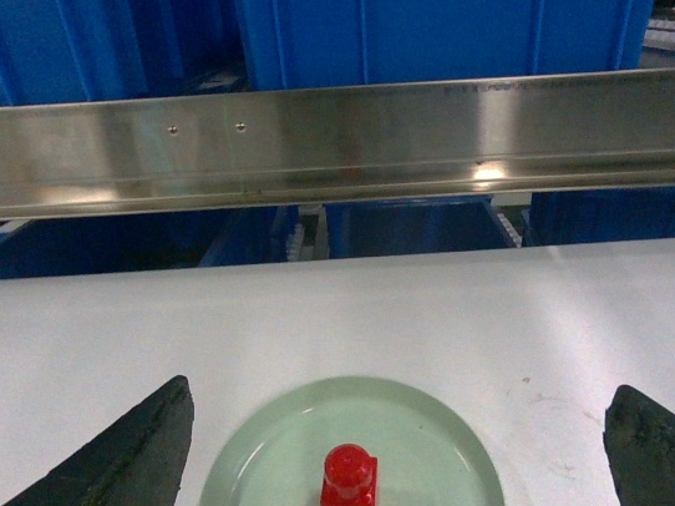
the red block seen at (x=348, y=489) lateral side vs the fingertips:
left
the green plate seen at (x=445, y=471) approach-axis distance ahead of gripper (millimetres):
143
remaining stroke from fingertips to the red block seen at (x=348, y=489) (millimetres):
102
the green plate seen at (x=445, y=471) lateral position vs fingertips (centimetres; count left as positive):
-5.0
